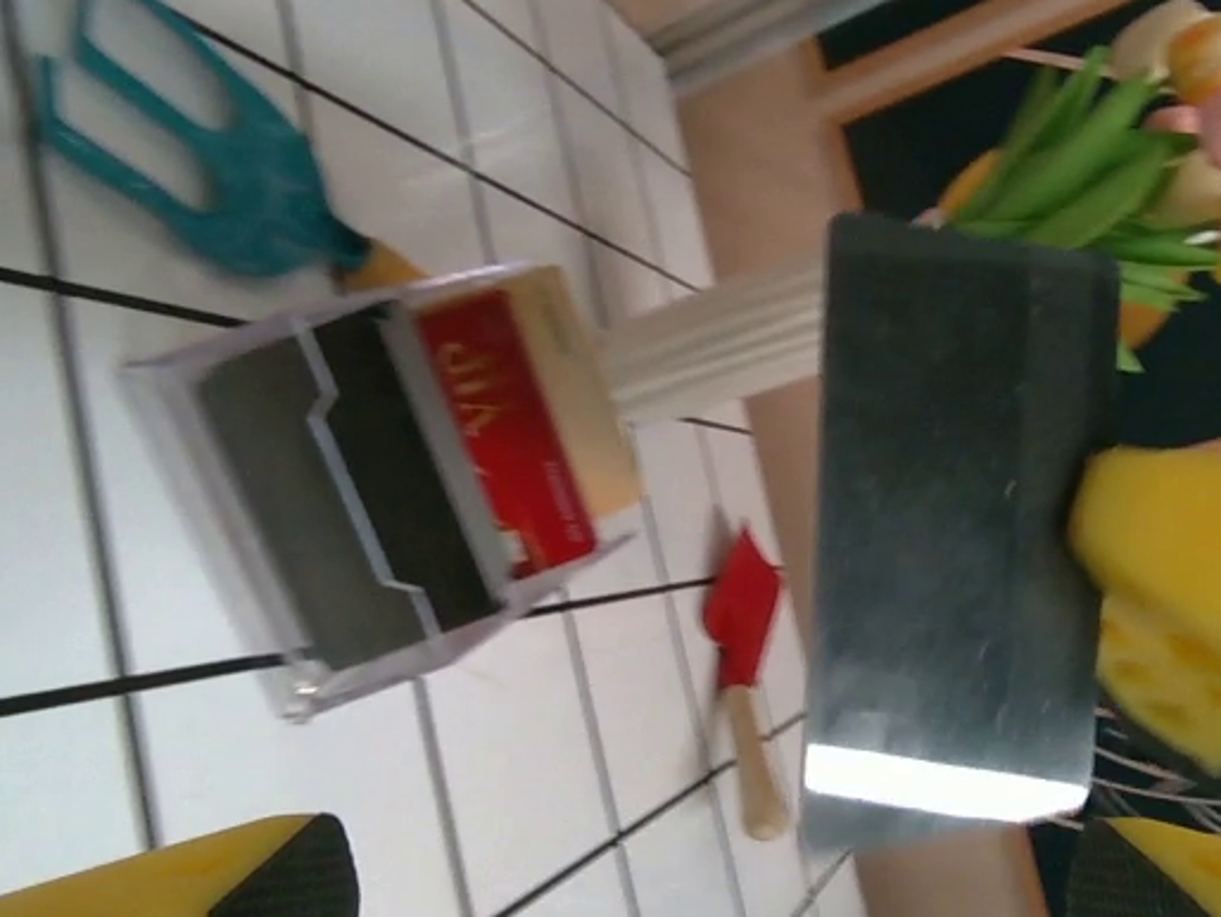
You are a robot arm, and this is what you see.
The actual distance between the red trowel at pixel (744, 659) and the black card at pixel (953, 540) is close to 41.7 cm.
The distance from the camera to the black card at pixel (953, 540) is 13.3 cm.
Physically, the black card at pixel (953, 540) is about 8.4 cm in length.
